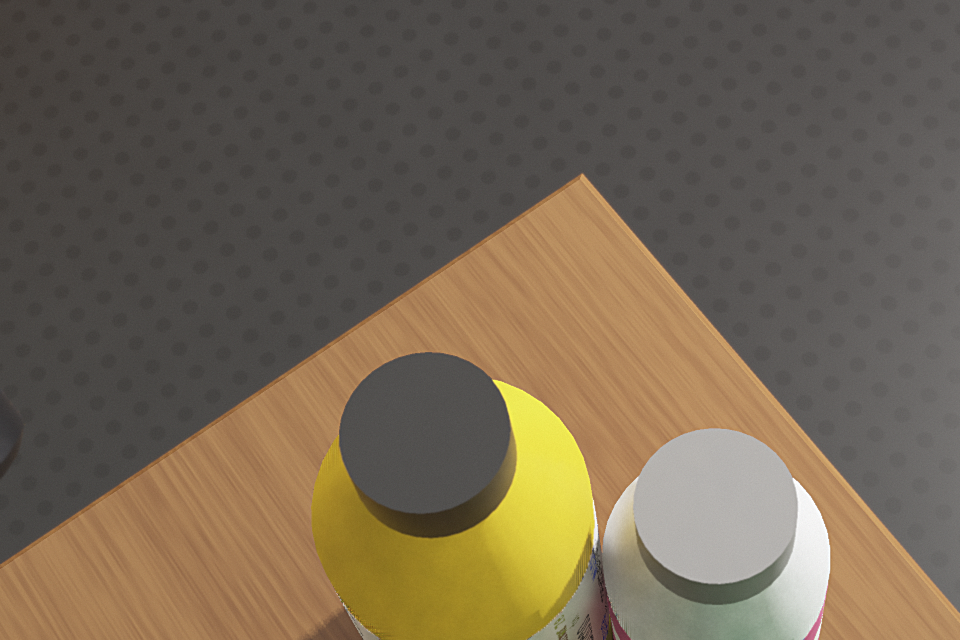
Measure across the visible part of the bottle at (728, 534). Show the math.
Physical size ≈ 4.3 cm
Edge pixels: (604, 534), (826, 534)
Apparent size = 826 − 604 = 222 px
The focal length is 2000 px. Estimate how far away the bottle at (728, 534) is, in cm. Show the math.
Depth = focal length × physical size / apparent size = 2000 × 4.3 / 222 = 38.7 cm
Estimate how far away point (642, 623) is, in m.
0.382
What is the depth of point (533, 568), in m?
0.363
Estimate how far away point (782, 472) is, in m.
0.365
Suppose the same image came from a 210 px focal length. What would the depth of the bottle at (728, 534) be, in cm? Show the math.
Depth = focal length × physical size / apparent size = 210 × 4.3 / 222 = 4.1 cm
